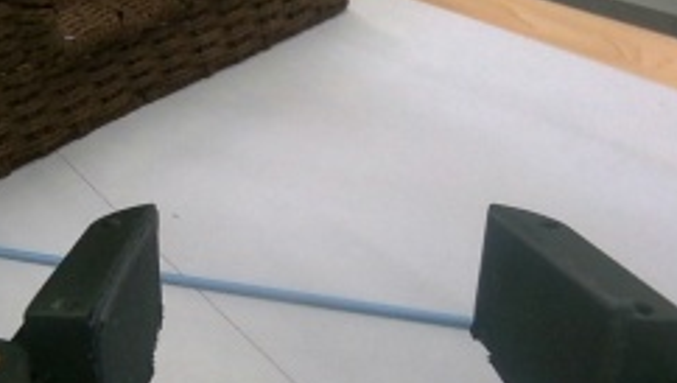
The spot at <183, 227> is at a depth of 31 cm.
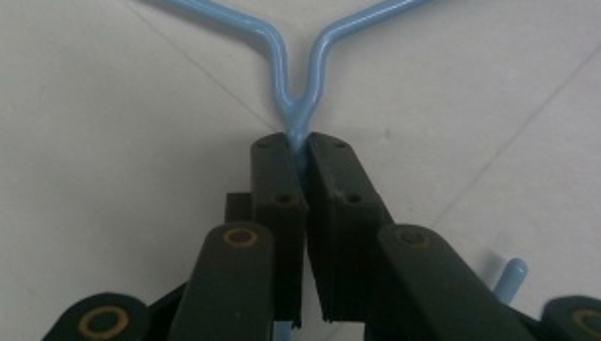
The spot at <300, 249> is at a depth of 7 cm.
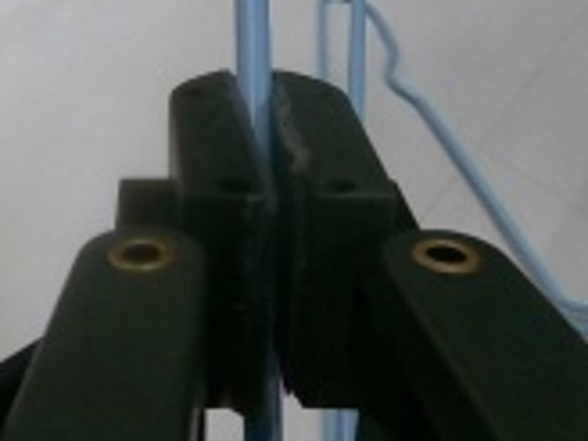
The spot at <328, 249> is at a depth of 9 cm.
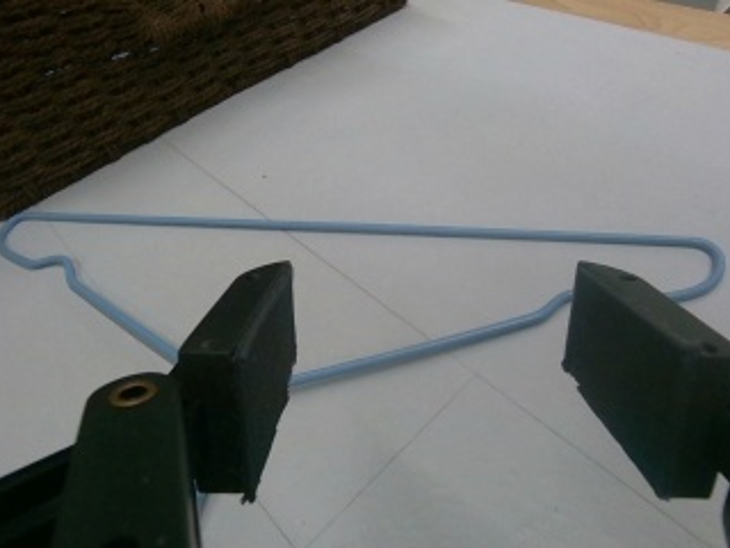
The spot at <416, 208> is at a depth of 27 cm.
